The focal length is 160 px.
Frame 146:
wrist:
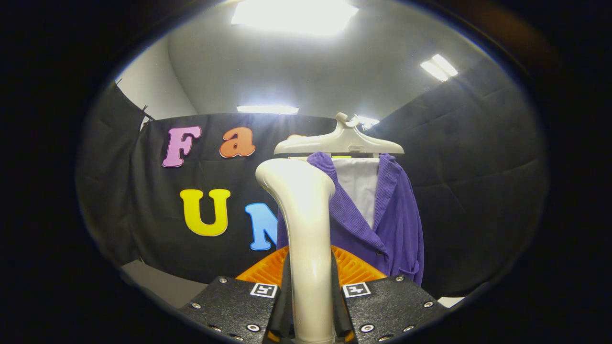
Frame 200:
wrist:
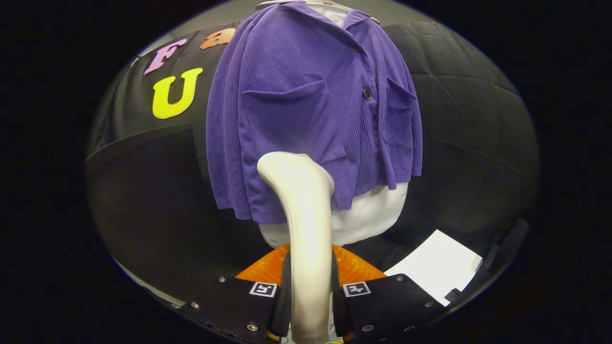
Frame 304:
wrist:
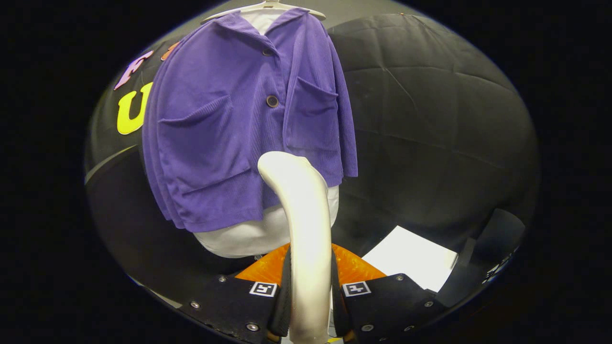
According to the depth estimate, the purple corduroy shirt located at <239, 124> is 20cm from the camera.
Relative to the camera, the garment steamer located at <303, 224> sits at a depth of 12cm.
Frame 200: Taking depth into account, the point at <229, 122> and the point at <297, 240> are 20cm apart.
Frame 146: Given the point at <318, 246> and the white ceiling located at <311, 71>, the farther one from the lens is the white ceiling located at <311, 71>.
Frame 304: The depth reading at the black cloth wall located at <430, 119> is 40cm.
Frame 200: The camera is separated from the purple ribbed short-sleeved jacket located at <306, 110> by 21cm.
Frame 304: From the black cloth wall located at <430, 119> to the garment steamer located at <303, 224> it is 59cm.
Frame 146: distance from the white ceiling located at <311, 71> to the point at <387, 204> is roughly 236cm
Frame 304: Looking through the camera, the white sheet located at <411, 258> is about 46cm away.
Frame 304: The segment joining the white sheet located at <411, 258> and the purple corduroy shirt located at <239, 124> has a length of 75cm.
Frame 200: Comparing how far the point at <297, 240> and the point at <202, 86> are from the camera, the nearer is the point at <297, 240>.
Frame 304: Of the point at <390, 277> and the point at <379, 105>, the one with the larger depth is the point at <379, 105>.
